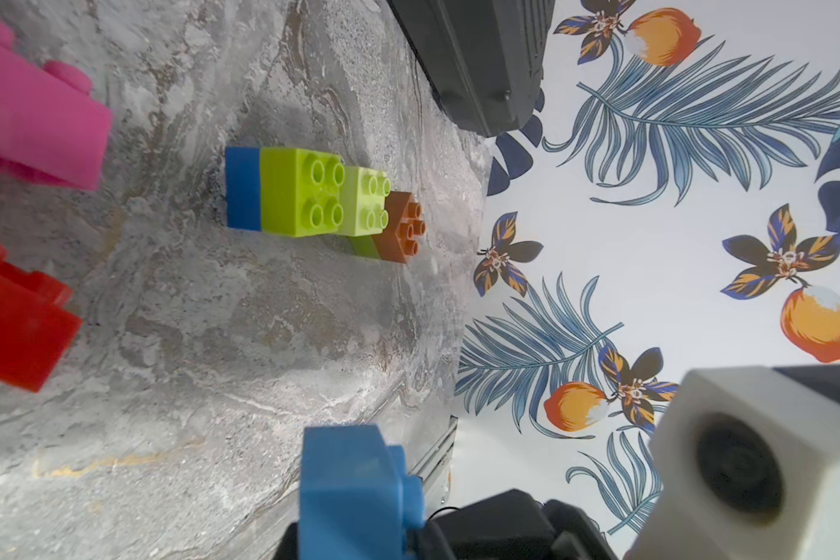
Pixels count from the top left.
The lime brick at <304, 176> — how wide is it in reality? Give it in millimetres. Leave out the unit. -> 33
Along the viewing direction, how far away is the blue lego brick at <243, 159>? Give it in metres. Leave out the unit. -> 0.165
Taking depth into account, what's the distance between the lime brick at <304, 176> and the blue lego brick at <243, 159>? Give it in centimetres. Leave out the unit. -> 2.7
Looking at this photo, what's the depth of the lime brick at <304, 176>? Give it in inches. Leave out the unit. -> 6.2
